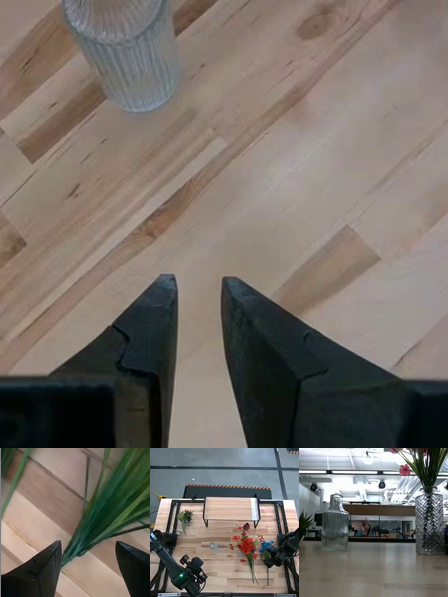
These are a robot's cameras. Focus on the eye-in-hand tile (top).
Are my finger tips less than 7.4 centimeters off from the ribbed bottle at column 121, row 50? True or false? False
